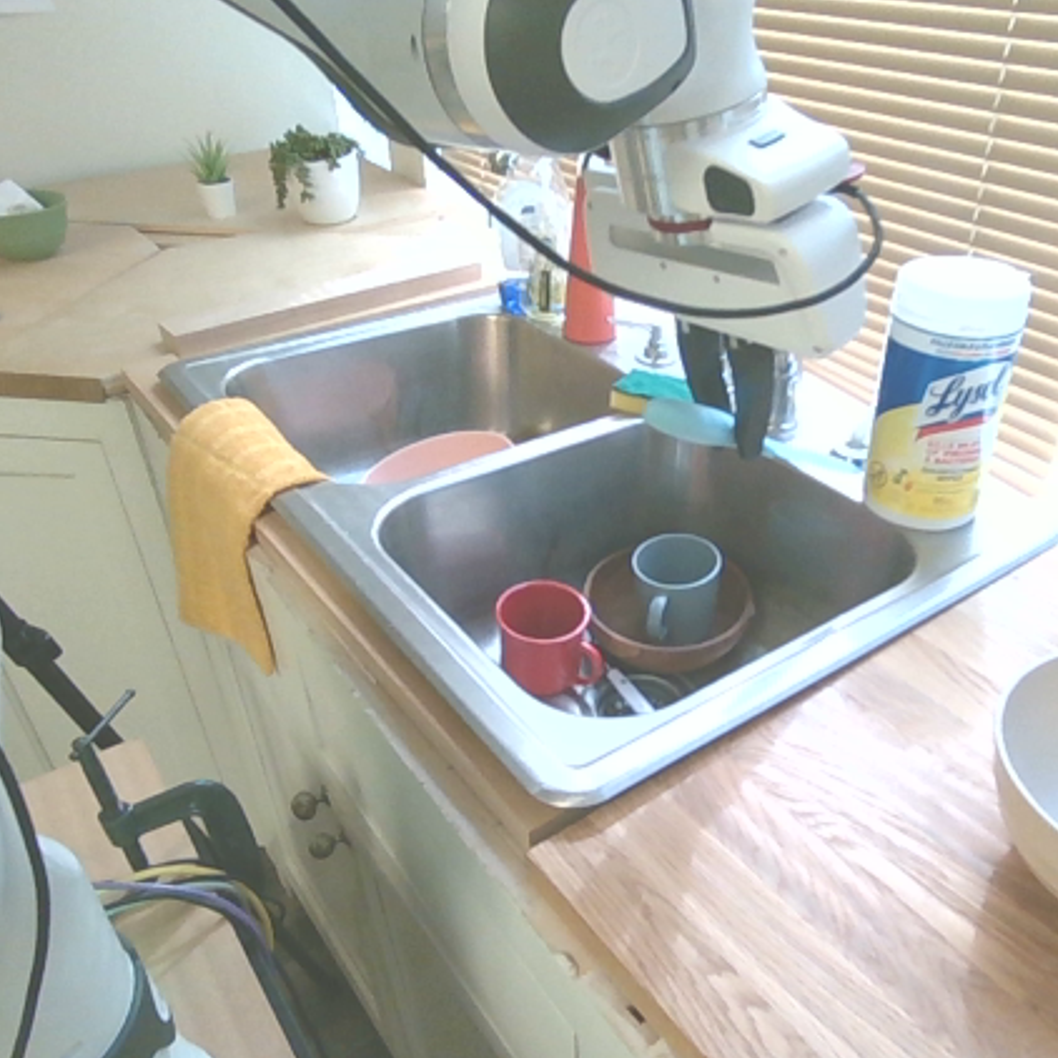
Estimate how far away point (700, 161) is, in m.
0.49
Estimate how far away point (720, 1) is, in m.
0.46
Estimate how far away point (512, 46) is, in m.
0.40
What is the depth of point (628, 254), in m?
0.61
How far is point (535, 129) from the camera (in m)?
0.43
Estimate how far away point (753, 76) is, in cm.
49.3
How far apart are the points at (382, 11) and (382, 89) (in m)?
0.03
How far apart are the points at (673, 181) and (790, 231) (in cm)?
6.9
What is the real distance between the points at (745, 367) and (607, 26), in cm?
22.6
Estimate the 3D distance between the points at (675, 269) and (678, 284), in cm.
0.9
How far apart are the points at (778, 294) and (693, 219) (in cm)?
6.3
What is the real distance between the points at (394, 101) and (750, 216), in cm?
18.0
